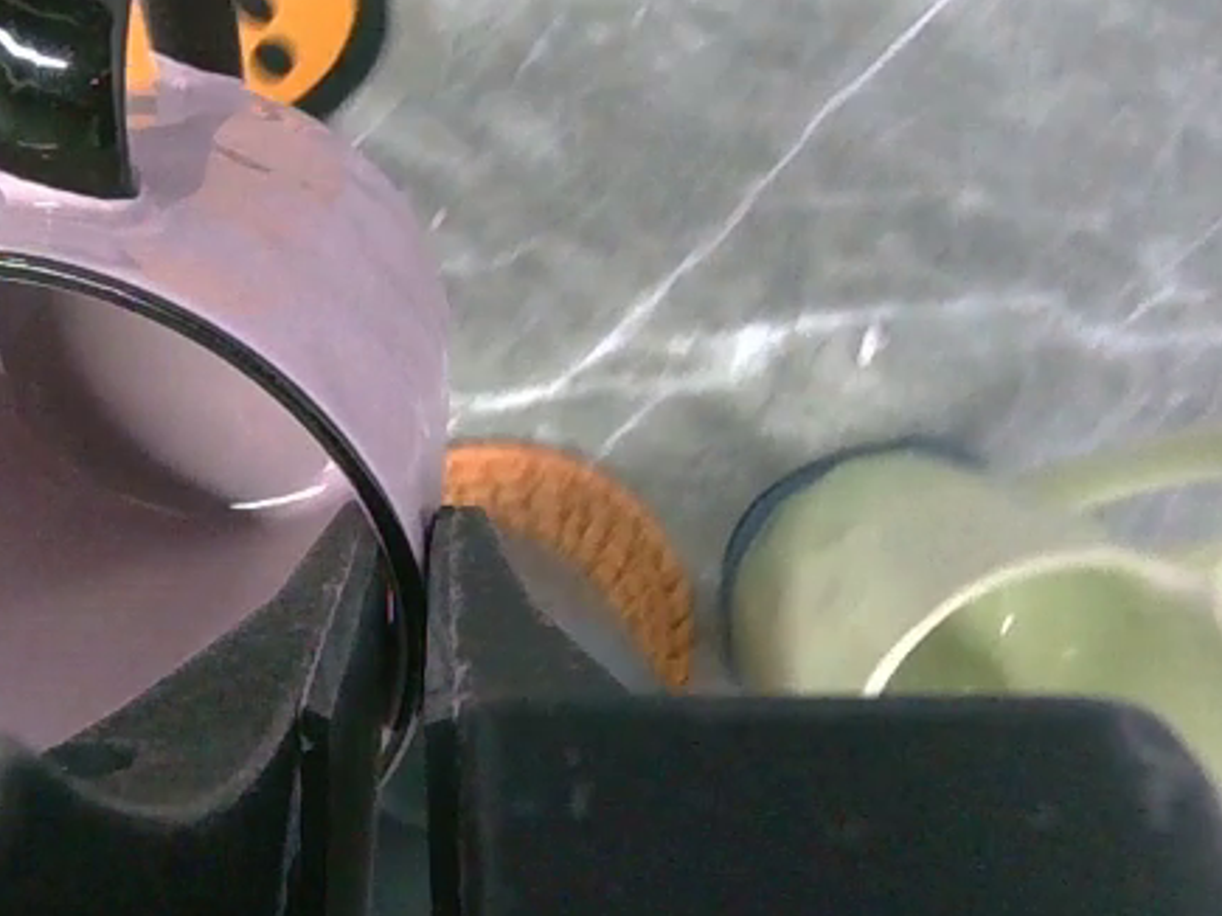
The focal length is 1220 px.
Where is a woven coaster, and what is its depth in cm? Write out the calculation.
Pixel: (552, 501)
Edges: (476, 443), (692, 623)
Apparent size = √((692 − 476)² + (623 − 443)²) = 281 px
Real size ≈ 7.5 cm
Distance = focal length × real size / apparent size = 1220 × 7.5 / 281 = 32.6 cm
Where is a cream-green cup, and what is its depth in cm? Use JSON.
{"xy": [934, 577], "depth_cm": 23.6}
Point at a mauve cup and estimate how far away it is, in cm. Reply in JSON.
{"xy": [15, 439], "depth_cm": 18.2}
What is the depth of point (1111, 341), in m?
0.316
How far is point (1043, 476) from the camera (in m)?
0.317
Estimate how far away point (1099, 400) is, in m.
0.319
